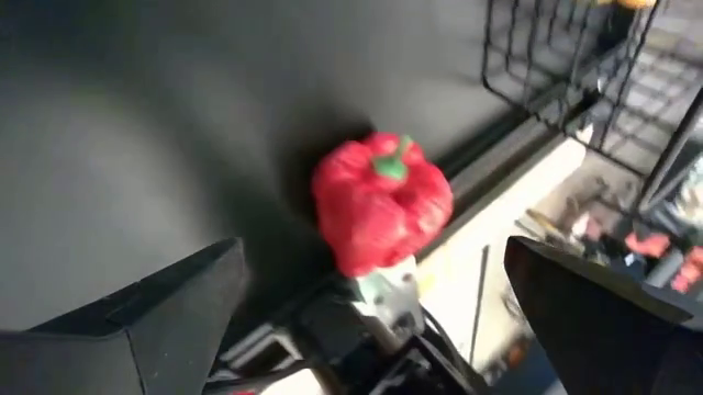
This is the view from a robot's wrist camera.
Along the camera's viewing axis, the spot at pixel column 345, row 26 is 0.182 m out.
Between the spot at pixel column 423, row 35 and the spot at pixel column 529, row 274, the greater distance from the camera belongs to the spot at pixel column 423, row 35.
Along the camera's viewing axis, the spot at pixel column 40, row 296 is 0.162 m out.
